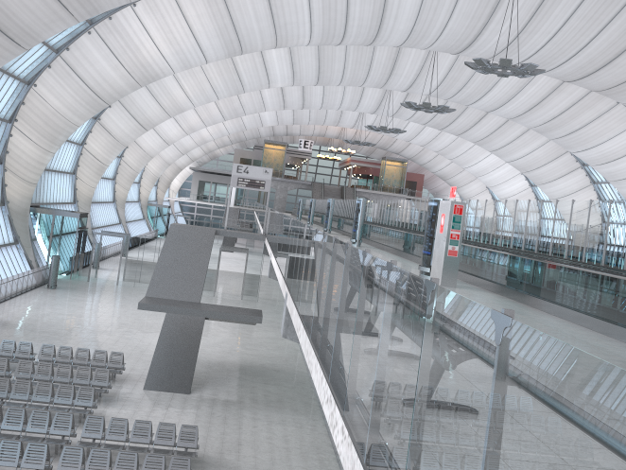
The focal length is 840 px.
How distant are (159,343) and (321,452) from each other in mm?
9130

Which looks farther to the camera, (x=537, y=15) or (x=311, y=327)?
(x=537, y=15)

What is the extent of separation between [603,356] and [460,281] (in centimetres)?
1021

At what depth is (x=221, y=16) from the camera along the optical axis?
43947mm

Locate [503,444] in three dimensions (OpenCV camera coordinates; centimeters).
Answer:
(51, 56, 227)

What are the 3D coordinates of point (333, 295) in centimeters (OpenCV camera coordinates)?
(16, 48, 675)

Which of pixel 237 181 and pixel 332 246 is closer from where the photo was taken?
pixel 332 246

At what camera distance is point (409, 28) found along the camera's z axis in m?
46.9

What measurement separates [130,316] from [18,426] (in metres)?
20.7

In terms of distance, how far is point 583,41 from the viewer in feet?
150

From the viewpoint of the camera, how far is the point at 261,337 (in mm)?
39272

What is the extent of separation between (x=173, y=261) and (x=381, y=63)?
3866cm

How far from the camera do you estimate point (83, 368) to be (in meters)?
24.7

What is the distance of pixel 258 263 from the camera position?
5255cm

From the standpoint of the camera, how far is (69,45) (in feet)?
139

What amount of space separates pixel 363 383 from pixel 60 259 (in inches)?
1949

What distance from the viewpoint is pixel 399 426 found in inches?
143

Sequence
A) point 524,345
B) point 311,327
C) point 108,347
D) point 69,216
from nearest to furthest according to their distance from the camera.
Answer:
point 524,345, point 311,327, point 108,347, point 69,216

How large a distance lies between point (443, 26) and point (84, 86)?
20015 millimetres

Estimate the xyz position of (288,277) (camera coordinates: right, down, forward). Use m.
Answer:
(-0.37, 0.66, 13.16)

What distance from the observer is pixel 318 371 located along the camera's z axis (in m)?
7.29

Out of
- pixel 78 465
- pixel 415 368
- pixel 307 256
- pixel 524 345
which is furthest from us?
pixel 78 465

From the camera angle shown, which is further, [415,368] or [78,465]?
[78,465]
